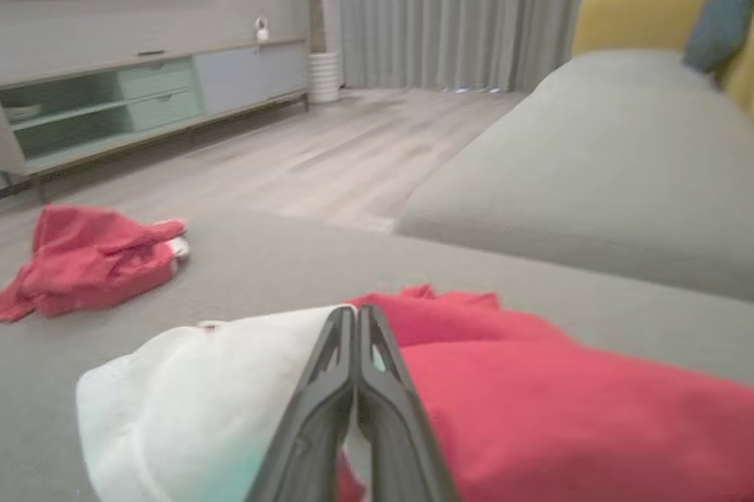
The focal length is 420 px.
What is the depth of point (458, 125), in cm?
249.4
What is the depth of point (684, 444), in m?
0.116
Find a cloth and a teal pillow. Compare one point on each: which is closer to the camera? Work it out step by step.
Cloth: pixel (107, 257), depth ≈ 37.5 cm
Teal pillow: pixel (718, 36), depth ≈ 128.0 cm
Comparison: 37.5 < 128.0
Answer: cloth
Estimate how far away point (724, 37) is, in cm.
125.6
